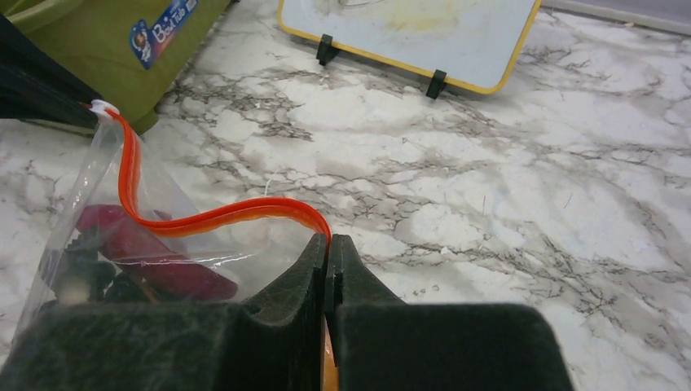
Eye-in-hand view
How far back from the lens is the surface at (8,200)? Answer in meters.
About 0.392 meters.
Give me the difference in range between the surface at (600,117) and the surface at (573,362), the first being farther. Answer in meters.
About 0.110 meters.
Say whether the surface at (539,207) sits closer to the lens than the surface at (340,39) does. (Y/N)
Y.
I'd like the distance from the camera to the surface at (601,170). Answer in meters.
About 0.361 meters.
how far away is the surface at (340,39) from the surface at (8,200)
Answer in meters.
About 0.423 meters.
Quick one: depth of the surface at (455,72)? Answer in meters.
About 0.392 meters.
